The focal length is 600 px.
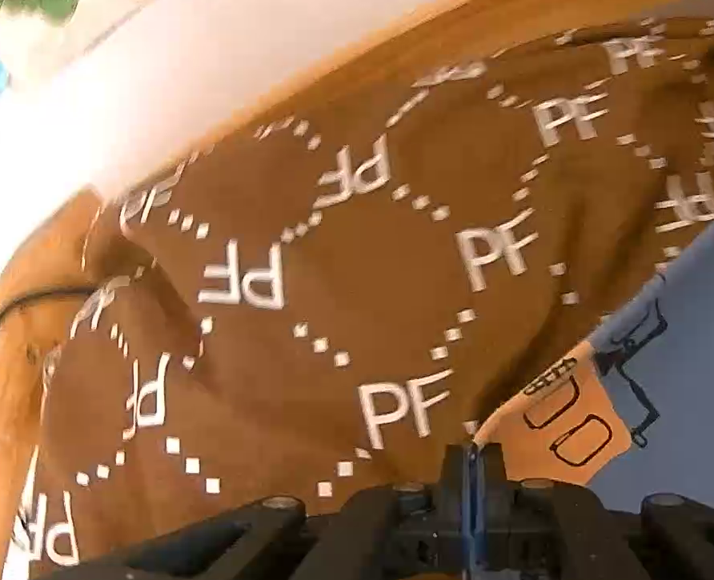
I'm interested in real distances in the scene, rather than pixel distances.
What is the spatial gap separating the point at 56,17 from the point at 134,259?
23.2 centimetres

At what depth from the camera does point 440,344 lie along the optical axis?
213 mm

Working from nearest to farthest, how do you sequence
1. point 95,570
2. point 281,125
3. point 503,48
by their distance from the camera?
point 95,570 < point 281,125 < point 503,48

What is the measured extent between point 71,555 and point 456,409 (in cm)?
14.7

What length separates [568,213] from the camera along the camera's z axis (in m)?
0.230

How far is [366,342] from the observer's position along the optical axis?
216 mm

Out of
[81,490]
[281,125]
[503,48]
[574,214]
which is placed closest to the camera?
[81,490]

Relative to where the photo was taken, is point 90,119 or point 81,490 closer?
point 81,490

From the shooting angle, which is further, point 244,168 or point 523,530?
point 244,168

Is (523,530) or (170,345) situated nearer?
(523,530)

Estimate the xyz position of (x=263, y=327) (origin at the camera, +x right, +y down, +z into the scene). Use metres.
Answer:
(-0.034, 0.013, 0.213)

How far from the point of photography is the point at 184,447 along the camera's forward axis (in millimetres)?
184

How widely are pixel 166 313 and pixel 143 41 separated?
243mm

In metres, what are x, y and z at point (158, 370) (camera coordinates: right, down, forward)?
(-0.070, 0.027, 0.199)

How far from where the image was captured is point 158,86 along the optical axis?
1.266 feet

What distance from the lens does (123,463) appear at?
187 mm

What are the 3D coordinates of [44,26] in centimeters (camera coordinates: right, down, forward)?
(-22.8, -18.3, 34.8)

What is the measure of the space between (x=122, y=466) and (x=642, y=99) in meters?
0.269

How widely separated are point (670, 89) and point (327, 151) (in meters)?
0.170

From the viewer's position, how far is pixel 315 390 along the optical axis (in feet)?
0.666

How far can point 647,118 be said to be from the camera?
0.244 metres

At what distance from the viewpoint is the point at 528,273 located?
22.2cm

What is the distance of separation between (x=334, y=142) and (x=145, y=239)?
0.306 feet
